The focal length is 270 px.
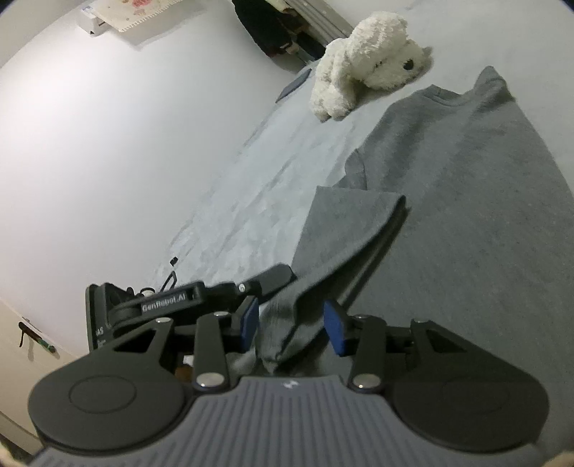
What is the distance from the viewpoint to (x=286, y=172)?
46.3 centimetres

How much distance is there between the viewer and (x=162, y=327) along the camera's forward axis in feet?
0.261

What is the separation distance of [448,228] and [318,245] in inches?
4.43

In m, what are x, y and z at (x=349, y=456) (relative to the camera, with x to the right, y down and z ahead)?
(0.011, 0.039, 0.035)

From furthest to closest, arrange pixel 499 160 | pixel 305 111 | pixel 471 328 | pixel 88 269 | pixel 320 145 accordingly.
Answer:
pixel 88 269 → pixel 305 111 → pixel 320 145 → pixel 499 160 → pixel 471 328

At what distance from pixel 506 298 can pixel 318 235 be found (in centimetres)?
16.4

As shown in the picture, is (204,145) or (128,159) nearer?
(128,159)

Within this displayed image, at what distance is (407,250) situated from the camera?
0.160 m

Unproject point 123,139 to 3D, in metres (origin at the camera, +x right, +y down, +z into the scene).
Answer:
(-1.085, -0.650, 1.414)

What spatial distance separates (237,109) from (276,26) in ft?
2.871

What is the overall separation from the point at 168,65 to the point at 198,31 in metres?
0.509

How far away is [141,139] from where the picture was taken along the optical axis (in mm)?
1479

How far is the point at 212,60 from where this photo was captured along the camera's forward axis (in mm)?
1763

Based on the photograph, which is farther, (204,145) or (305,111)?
(204,145)

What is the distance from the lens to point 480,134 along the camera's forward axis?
0.145m

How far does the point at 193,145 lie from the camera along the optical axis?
1.672 metres

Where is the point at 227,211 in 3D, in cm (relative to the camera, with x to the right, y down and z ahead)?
(-14.7, -6.6, 62.5)

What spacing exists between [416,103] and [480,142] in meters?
0.094

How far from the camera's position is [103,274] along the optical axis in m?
1.314

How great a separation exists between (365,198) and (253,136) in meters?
1.057

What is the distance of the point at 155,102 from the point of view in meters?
1.525

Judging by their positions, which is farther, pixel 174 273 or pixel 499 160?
pixel 174 273

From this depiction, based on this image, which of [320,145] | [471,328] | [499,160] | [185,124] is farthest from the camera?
[185,124]
